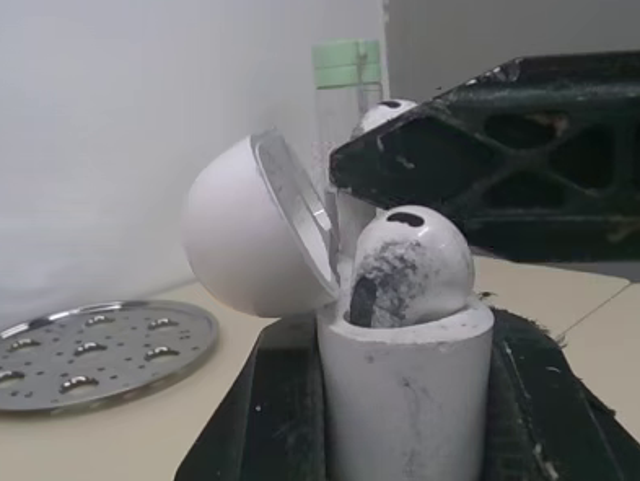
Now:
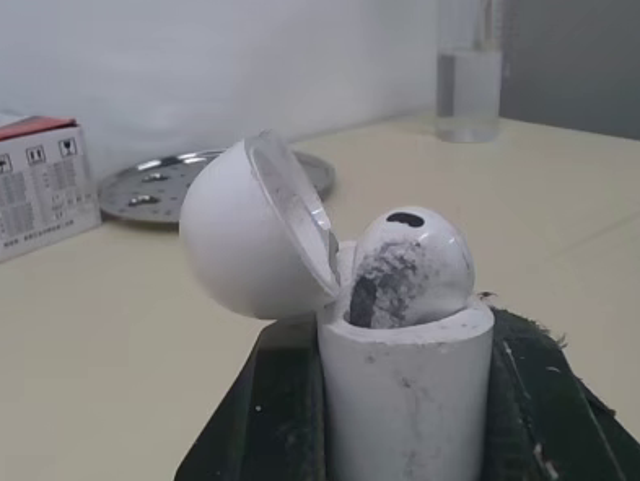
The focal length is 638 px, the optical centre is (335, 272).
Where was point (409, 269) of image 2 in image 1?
moved
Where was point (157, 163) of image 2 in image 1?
[24, 328]
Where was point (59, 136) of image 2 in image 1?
out of view
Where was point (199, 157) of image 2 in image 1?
[76, 315]
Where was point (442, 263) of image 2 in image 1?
moved
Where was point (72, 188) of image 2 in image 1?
out of view
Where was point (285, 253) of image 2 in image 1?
moved
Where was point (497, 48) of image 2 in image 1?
hidden
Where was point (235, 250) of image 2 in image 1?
moved
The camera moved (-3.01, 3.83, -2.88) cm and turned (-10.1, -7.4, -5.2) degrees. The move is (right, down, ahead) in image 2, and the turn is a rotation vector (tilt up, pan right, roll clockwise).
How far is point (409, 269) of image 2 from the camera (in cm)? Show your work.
In image 1: it moved, so can't triangulate
Depth ≈ 7.3 cm
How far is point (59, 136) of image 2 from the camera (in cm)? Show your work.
In image 1: out of view, so can't triangulate
Depth ≈ 52.5 cm
